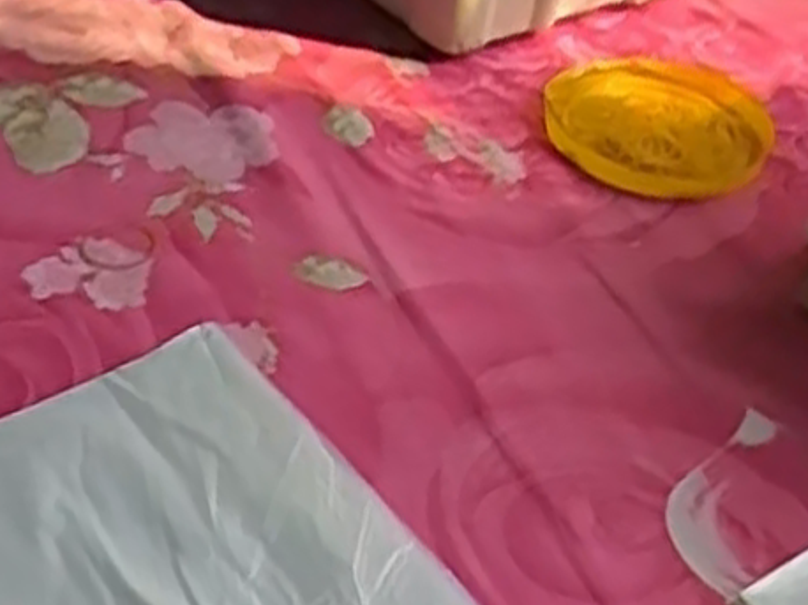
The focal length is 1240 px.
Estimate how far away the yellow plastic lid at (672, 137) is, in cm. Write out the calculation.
Edges: (544, 129), (775, 129)
True size: about 14.1 cm
Apparent size = 775 - 544 = 231 px
Distance = focal length * true size / apparent size = 1240 * 14.1 / 231 = 75.7 cm
